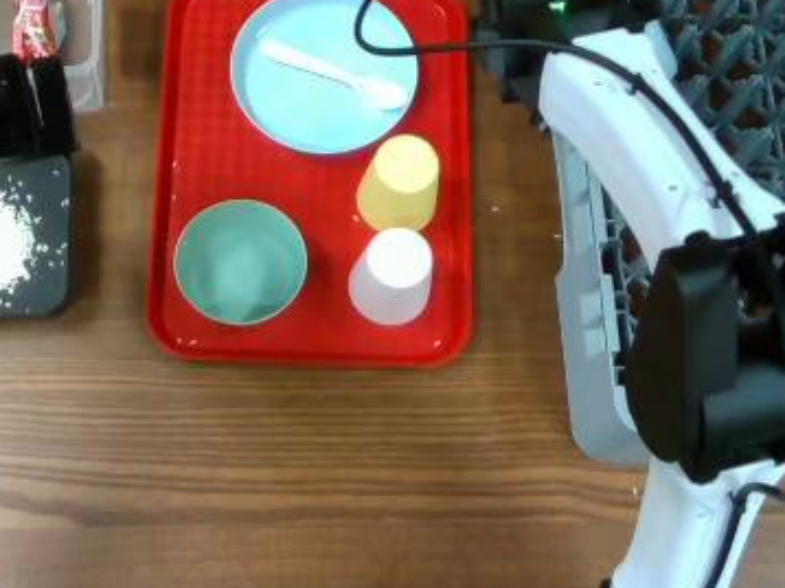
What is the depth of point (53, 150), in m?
0.674
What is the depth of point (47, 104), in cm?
67.4
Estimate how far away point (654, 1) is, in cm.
76.9
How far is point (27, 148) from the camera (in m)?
0.655
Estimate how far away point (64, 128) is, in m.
0.674
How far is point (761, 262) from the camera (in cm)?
51.3
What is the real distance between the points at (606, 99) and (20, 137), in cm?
36.6
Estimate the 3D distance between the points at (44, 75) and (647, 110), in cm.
38.7
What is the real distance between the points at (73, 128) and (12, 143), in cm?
4.3
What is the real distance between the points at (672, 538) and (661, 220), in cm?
20.3
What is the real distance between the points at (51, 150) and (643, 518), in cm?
45.4
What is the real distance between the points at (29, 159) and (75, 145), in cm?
3.2
